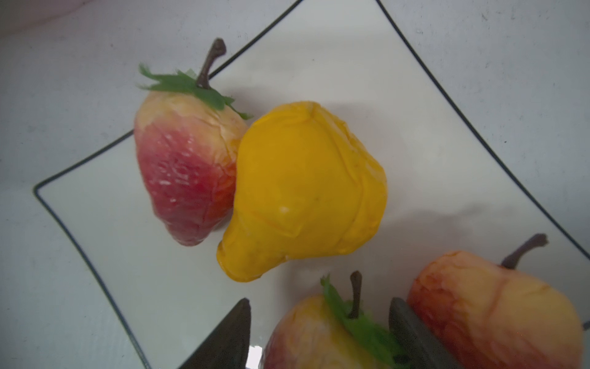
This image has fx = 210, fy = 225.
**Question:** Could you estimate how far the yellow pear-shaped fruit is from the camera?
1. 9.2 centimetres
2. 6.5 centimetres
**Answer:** 2.

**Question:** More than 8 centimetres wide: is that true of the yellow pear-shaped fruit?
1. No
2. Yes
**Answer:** 1.

